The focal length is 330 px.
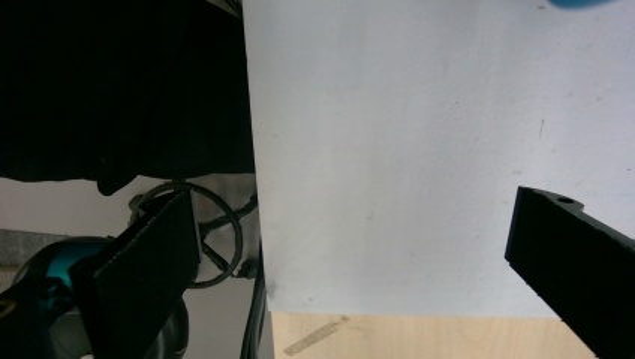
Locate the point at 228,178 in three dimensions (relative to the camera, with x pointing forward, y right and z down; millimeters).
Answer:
(991, -268, -4)

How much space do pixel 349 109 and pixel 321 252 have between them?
0.132 m

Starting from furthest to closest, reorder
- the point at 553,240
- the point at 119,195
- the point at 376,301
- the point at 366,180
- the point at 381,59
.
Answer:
1. the point at 119,195
2. the point at 376,301
3. the point at 366,180
4. the point at 381,59
5. the point at 553,240

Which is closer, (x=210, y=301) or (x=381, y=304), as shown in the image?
(x=381, y=304)

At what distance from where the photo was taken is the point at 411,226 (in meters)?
0.290

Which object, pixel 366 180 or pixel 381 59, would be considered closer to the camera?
pixel 381 59

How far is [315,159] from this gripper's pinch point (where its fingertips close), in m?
0.171

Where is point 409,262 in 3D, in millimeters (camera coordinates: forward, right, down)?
(299, 86, 76)

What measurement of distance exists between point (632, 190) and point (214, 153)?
40.4 centimetres

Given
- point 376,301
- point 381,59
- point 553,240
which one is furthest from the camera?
point 376,301

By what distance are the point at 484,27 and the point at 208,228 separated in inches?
32.81

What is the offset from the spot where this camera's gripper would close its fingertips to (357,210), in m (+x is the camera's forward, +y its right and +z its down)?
(0.178, 0.027, 0.019)

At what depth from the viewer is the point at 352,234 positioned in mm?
296

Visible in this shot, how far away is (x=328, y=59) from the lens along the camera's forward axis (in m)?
0.259

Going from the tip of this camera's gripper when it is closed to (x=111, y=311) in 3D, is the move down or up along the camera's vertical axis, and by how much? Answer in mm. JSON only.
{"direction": "down", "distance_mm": 17}

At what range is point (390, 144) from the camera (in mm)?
273

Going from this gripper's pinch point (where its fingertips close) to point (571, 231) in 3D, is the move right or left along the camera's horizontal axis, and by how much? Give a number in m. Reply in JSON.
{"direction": "right", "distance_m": 0.050}

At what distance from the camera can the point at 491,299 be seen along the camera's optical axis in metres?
0.303

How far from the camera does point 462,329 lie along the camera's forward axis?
1.109 ft

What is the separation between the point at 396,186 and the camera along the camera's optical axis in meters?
0.282

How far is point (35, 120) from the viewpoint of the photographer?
0.325 meters

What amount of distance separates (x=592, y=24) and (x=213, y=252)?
91.5 cm

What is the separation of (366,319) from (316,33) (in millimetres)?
281

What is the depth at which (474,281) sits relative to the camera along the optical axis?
30.0 cm

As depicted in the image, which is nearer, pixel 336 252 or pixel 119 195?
pixel 336 252

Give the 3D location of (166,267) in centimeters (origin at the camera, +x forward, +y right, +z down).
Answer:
(8.1, -3.7, 2.2)

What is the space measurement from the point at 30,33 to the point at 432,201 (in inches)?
15.13
